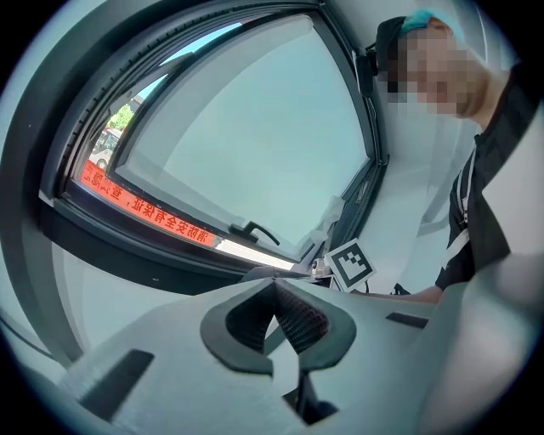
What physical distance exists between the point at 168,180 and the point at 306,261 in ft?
2.322

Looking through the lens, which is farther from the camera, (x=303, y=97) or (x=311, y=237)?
(x=311, y=237)

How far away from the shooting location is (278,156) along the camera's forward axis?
0.390 metres

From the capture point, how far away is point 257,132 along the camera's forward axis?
32.4 centimetres

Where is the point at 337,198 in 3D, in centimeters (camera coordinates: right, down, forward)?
(33.8, -8.8, 62.7)

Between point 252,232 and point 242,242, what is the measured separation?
0.059 meters

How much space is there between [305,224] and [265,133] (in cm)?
43.9

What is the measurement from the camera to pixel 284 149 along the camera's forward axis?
0.389 m

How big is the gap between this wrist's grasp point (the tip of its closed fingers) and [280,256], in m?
0.477

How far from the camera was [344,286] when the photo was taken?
15.2cm

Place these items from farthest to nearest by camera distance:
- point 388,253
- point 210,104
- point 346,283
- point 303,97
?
point 388,253, point 303,97, point 210,104, point 346,283

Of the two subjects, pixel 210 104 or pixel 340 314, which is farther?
pixel 210 104

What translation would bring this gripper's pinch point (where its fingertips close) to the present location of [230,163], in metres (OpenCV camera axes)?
(-0.121, -0.195, 0.218)

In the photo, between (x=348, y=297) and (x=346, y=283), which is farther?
(x=346, y=283)

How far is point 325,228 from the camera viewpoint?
624mm

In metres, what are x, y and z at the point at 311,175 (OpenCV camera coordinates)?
(0.159, -0.162, 0.497)

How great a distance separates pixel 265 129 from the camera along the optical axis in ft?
1.083

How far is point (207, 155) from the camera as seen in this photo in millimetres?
289

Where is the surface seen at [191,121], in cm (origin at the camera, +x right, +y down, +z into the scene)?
(-18.8, -21.8, 23.2)

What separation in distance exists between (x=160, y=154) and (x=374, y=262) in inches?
33.57

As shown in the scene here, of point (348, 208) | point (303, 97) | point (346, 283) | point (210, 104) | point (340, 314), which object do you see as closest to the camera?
point (340, 314)

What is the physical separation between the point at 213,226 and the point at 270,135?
12.24 inches

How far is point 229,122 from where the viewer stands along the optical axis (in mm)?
276

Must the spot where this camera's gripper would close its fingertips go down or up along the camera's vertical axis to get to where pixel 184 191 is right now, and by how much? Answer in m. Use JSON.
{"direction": "up", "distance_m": 0.115}

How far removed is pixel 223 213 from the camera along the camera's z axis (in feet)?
1.252

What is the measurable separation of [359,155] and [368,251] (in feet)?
1.713

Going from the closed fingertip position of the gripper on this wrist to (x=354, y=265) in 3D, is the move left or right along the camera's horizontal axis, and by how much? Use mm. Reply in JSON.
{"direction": "right", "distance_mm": 113}
